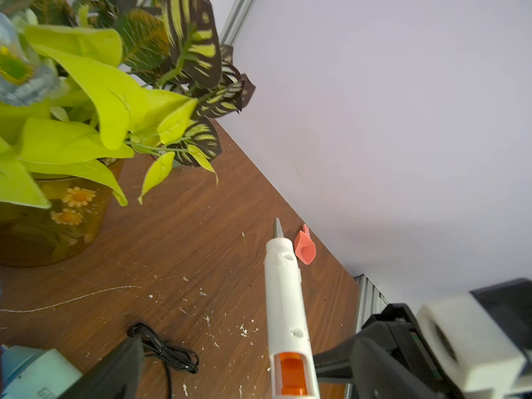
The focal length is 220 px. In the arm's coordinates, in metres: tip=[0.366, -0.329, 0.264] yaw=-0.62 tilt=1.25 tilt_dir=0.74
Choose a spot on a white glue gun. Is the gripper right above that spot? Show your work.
White glue gun: at (295, 383)
Spot straight below the gripper: (129, 394)
Error right in the image ≈ 0.037 m
Error up in the image ≈ -0.009 m, ignoring height (the point only appears above the landing spot because of the viewpoint)
Image right, in the arm's axes = (cos(yaw), sin(yaw)) = (cos(-0.62), sin(-0.62)) = (0.814, -0.581)
Image up, in the arm's axes = (-sin(yaw), cos(yaw)) = (0.581, 0.814)
Move = error right × image right + error up × image up = 0.037 × (0.814, -0.581) + (-0.009) × (0.581, 0.814) = (0.025, -0.029) m
Target = tip + move = (0.366, -0.329) + (0.025, -0.029) = (0.391, -0.358) m
Length of the move = √(0.025² + (-0.029)²) = 0.038 m
Lined up (within 0.02 m)? 0.038 ≥ 0.02, so no
